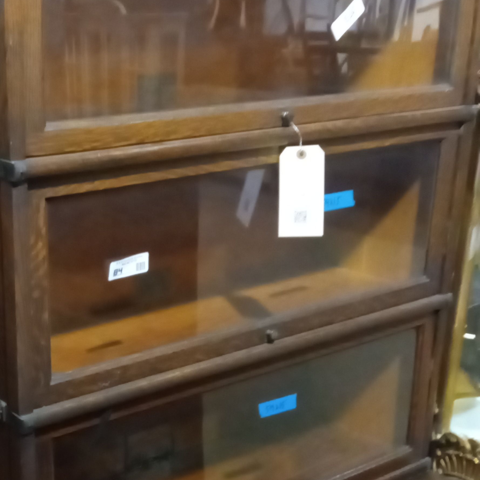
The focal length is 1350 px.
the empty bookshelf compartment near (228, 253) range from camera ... 7.2 ft
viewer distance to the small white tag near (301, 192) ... 6.6 ft
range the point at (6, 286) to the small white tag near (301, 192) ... 1.6 ft
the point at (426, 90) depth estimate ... 7.0 ft
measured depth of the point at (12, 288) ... 6.0 ft
